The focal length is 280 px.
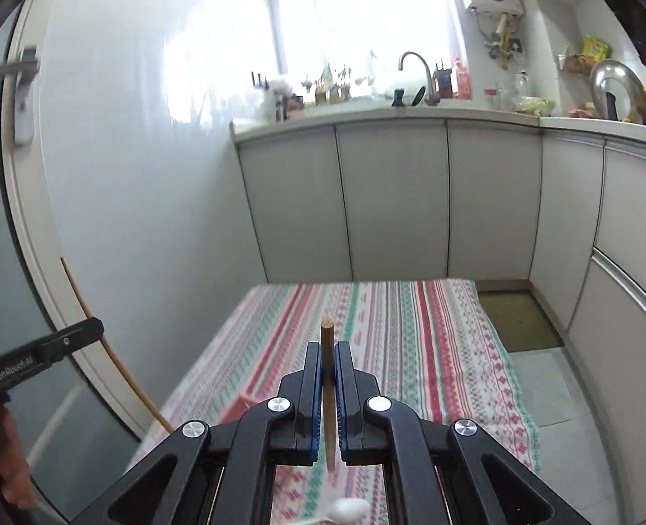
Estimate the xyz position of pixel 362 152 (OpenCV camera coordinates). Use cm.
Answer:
(14.2, -40.2, 94.6)

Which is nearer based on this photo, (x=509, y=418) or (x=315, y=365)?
(x=315, y=365)

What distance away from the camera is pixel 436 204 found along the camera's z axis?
38.09 inches

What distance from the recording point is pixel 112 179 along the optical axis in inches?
19.03

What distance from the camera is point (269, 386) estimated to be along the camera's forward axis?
1.453 ft

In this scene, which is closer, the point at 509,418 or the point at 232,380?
the point at 509,418

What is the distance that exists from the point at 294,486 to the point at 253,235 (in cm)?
102.6

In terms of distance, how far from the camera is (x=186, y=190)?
75.3 centimetres

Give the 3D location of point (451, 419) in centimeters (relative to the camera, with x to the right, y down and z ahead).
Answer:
(18.2, 22.0, 31.7)

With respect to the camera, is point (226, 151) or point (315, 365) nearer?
point (315, 365)

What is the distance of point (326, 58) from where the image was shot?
1359 millimetres

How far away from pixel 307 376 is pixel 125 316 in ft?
2.075

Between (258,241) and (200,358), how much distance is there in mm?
741

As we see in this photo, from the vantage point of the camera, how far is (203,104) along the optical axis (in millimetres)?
788

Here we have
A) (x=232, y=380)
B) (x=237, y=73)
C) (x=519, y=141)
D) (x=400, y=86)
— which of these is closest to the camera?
(x=232, y=380)

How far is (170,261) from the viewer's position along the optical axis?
687mm

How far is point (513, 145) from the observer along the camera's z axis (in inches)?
31.05

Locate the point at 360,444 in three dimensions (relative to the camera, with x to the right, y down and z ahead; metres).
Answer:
(0.010, 0.048, 0.061)

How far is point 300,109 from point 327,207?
768 mm

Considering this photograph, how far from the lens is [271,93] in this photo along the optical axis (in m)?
1.315

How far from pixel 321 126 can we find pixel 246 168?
35.4 centimetres

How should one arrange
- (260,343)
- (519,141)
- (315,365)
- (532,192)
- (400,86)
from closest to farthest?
(315,365), (260,343), (519,141), (532,192), (400,86)

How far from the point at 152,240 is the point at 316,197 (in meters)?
0.632
